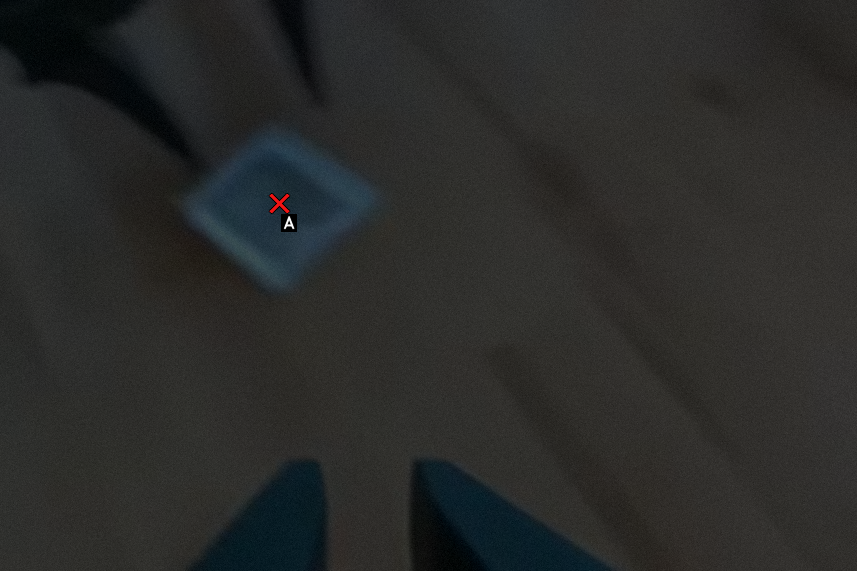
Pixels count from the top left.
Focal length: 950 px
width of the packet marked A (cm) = 6
